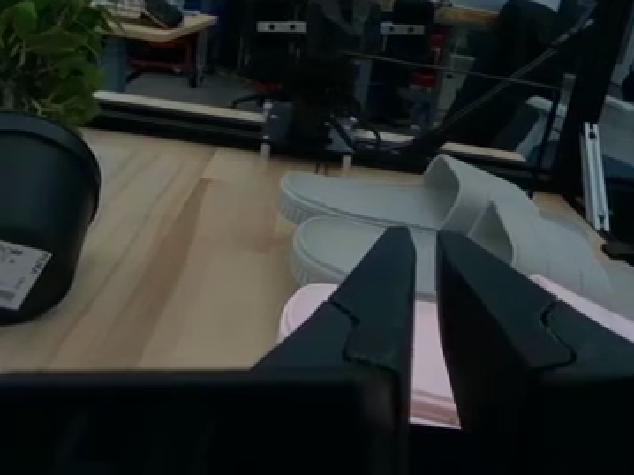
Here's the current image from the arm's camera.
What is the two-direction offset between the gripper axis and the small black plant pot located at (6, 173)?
Go 23.9 centimetres left and 7.2 centimetres down.
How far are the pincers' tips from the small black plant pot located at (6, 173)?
34.1 centimetres, roughly.
